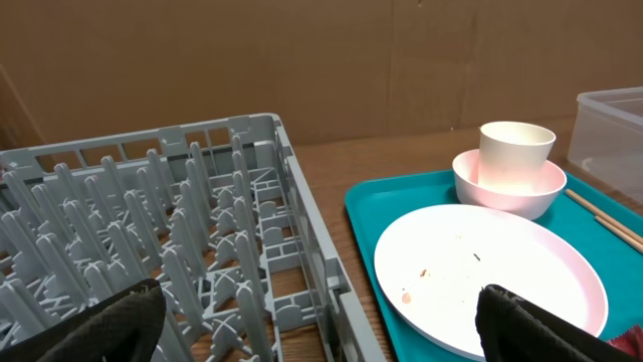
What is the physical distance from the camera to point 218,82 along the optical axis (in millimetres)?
538

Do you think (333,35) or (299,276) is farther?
(333,35)

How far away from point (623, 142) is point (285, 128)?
0.477m

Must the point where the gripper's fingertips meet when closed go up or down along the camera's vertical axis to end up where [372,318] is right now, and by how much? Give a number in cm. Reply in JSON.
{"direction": "down", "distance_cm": 8.4}

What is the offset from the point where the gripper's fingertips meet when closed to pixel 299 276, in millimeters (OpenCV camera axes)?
(-22, 60, 232)

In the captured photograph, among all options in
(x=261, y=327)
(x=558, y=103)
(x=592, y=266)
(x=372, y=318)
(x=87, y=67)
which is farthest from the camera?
(x=558, y=103)

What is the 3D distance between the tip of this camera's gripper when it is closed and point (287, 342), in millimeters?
196

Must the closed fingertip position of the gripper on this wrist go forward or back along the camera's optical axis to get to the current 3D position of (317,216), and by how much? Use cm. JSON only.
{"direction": "forward", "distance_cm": 14.3}

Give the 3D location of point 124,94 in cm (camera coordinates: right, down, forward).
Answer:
(-32.4, -14.4, 52.9)

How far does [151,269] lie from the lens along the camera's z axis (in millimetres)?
338

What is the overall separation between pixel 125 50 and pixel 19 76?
0.168m

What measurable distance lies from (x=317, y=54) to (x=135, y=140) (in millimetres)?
305

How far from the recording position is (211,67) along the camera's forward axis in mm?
524

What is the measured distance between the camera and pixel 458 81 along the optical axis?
0.585m

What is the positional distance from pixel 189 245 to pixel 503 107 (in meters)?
0.605

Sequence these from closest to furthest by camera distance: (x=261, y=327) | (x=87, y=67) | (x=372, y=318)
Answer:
(x=261, y=327)
(x=372, y=318)
(x=87, y=67)

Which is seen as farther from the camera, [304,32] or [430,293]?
[304,32]

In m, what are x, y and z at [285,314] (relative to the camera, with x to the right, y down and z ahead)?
(-0.031, 0.110, 0.273)

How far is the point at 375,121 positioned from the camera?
60.4 cm

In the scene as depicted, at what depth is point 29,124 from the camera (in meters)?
0.536

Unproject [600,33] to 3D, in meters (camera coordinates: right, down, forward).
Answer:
(0.490, -0.261, 0.570)

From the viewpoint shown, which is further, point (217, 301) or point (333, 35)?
point (333, 35)

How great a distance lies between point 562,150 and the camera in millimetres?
521

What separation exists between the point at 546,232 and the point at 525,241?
0.020m

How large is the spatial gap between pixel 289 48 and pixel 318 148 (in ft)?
0.569

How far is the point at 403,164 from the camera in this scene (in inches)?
20.38

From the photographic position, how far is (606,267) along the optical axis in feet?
1.002
